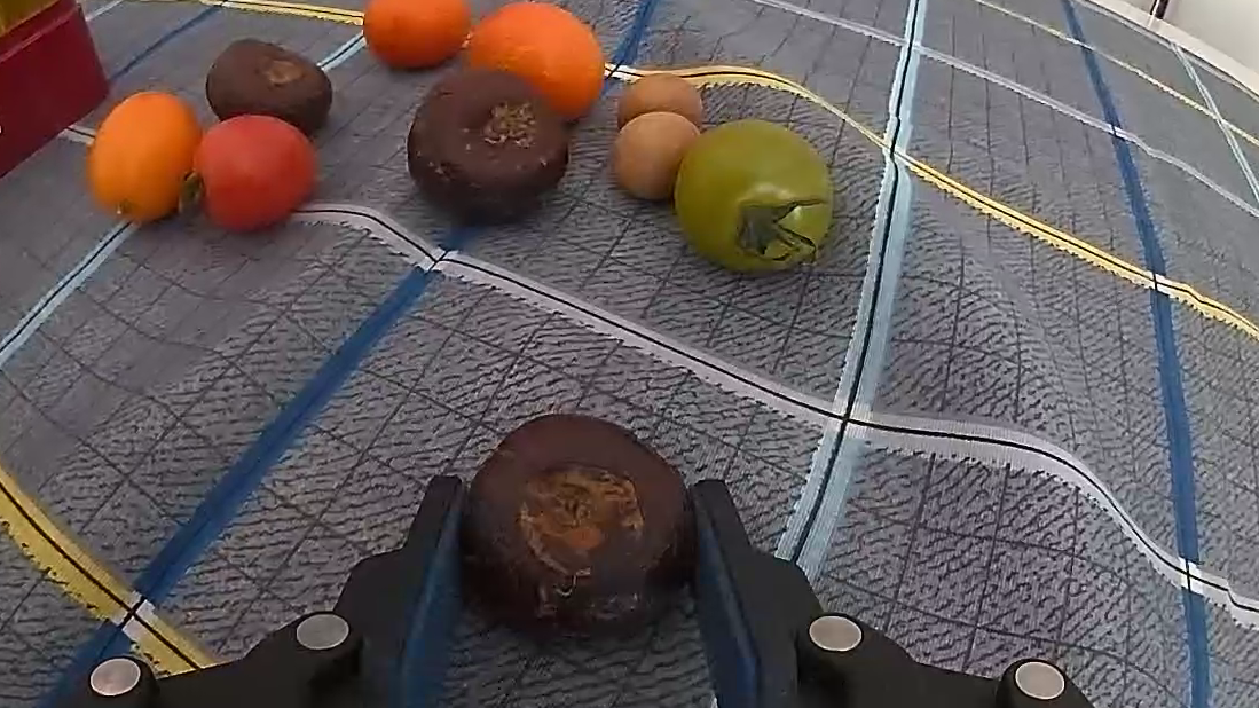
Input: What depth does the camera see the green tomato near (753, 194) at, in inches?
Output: 6.1 inches.
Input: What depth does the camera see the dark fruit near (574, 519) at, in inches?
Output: 4.1 inches.
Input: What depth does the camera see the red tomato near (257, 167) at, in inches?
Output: 6.6 inches.
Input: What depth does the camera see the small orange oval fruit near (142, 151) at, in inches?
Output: 6.6 inches.
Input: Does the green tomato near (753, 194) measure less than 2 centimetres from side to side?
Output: No.
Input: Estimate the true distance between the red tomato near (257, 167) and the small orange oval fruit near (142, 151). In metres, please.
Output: 0.039 metres.
